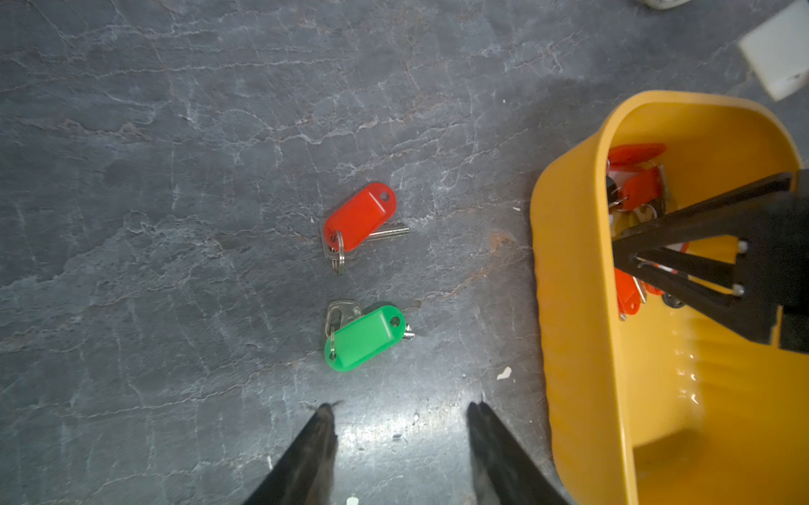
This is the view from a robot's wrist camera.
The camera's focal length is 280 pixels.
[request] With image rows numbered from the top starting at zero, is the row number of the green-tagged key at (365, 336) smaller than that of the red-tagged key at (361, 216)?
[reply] No
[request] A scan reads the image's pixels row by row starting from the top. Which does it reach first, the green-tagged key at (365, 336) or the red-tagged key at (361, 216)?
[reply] The red-tagged key
